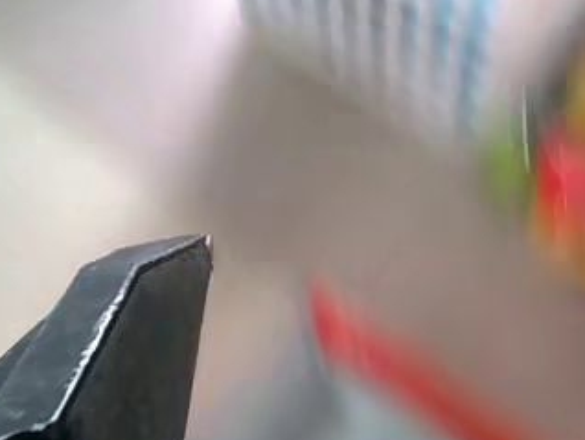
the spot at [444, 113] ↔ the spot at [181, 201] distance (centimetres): 11
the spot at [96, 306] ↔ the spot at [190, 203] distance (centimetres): 23
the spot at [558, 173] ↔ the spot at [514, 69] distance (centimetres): 4
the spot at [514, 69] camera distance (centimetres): 26
